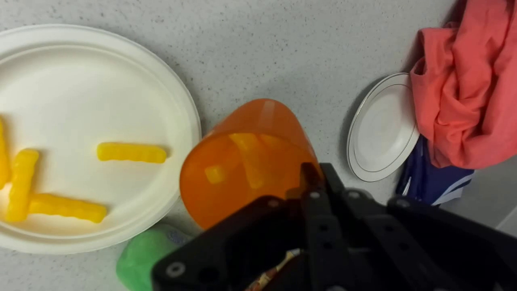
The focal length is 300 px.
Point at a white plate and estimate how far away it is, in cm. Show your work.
Location: (114, 84)
Opposite edges: (100, 29), (100, 249)
Size in pixels = 249 − 29 = 220 px
Real size ≈ 17.7 cm
Depth = focal length × real size / size in pixels = 300 × 17.7 / 220 = 24.1 cm
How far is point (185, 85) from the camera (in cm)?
26.1
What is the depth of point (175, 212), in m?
0.301
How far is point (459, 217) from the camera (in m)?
0.109
